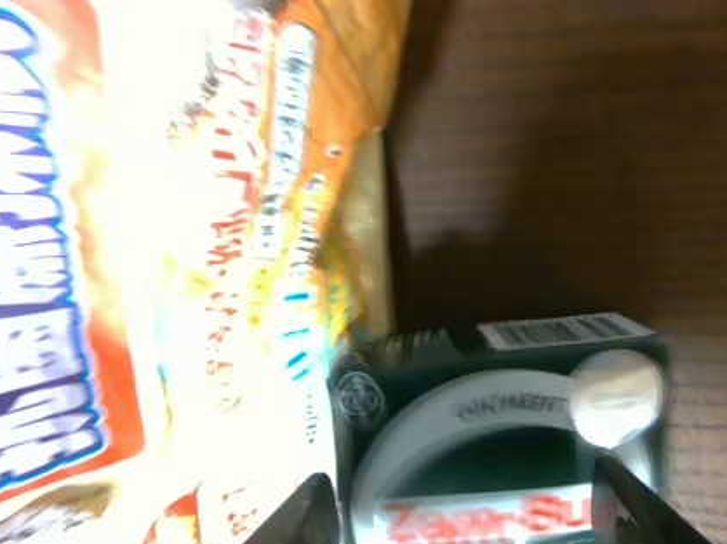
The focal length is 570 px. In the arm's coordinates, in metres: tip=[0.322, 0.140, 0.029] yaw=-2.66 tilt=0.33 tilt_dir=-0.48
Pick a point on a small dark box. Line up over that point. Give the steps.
Small dark box: at (500, 409)
Spot straight below the gripper: (451, 511)
Error right in the image ≈ 0.007 m
Error up in the image ≈ 0.016 m
Image right, in the arm's axes = (cos(yaw), sin(yaw)) = (cos(-2.66), sin(-2.66)) = (-0.886, -0.463)
Image up, in the arm's axes = (-sin(yaw), cos(yaw)) = (0.463, -0.886)
Move = error right · image right + error up · image up = 0.007 · (-0.886, -0.463) + 0.016 · (0.463, -0.886) = (0.001, -0.017) m
Target = tip + move = (0.322, 0.140) + (0.001, -0.017) = (0.323, 0.123) m
Distance to move = √(0.001² + (-0.017)²) = 0.017 m
Lined up already (within 0.02 m)? 0.017 < 0.02, so yes
